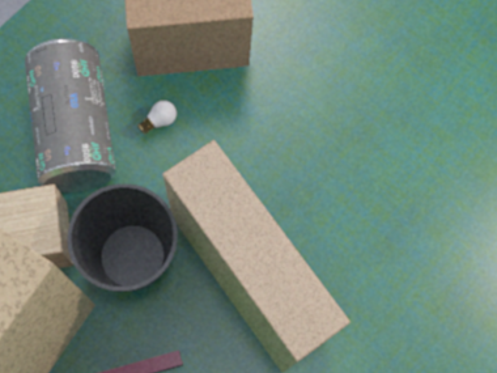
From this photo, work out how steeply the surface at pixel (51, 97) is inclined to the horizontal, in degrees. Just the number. 16
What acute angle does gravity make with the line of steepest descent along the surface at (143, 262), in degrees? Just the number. 90
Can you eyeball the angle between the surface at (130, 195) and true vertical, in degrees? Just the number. 10
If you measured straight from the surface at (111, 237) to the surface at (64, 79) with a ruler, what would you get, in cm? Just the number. 14.3
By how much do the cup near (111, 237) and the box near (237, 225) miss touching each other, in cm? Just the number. 0.5
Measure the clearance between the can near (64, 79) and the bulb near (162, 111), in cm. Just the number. 2.7
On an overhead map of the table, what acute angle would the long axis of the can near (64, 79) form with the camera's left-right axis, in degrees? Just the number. 79
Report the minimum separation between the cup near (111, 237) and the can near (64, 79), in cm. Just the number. 2.9
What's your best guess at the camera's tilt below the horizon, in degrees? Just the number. 73
